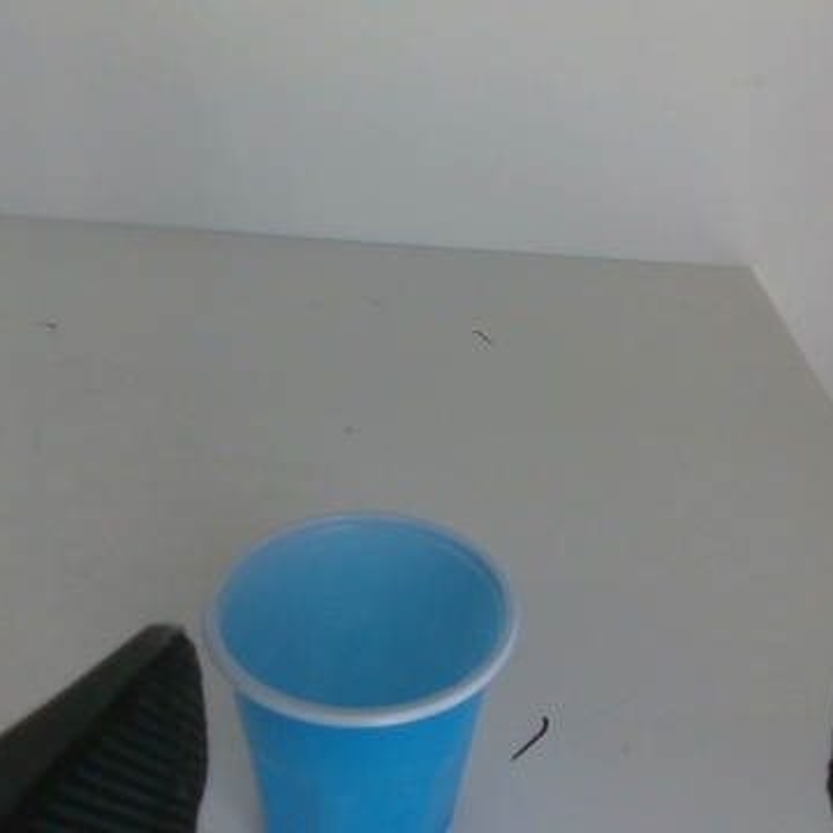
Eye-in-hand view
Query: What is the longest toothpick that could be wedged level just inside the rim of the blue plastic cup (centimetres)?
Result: 6.3
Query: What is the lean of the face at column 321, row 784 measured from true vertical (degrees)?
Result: 10
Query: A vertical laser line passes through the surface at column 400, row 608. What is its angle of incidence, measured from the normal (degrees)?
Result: 84
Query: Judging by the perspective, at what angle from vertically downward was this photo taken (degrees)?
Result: 59
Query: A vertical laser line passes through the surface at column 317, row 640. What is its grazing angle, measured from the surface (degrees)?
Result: 6
